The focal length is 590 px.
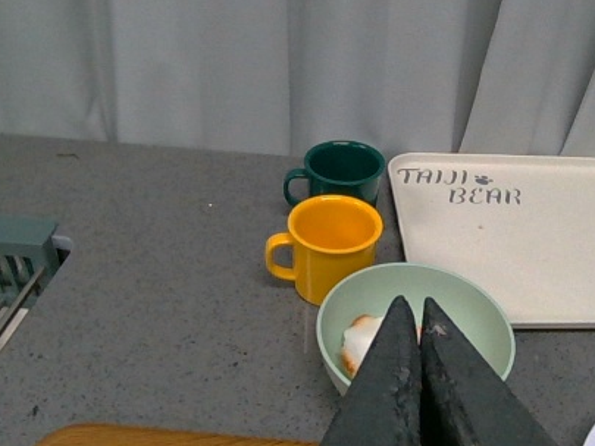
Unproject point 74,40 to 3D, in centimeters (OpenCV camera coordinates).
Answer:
(-24.5, -20.2, 66.6)

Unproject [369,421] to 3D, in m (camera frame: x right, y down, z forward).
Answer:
(0.009, 0.024, 0.070)

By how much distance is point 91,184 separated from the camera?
2.153ft

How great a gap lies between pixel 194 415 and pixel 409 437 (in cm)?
36.7

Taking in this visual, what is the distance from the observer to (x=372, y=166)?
1.837 feet

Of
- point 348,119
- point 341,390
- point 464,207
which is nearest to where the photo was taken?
point 341,390

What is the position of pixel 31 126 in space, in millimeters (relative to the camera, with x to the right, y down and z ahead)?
(-319, -117, 735)

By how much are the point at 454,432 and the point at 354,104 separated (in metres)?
0.61

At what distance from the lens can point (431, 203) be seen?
61.5 centimetres

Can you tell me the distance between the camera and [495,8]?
57.7cm

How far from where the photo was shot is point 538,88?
2.023 ft

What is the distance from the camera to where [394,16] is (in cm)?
58.4

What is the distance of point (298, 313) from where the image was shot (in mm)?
488

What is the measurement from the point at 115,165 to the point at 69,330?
26.5 cm

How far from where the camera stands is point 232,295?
50.8 cm

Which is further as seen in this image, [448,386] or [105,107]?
[105,107]

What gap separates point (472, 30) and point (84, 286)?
45.0cm

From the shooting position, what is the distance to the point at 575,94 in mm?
637

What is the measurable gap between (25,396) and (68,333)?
0.200ft

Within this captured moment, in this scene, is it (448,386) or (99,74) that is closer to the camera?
(448,386)

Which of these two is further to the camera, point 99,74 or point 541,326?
point 99,74

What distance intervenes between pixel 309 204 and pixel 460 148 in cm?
26.5

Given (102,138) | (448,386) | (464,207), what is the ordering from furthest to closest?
1. (102,138)
2. (464,207)
3. (448,386)
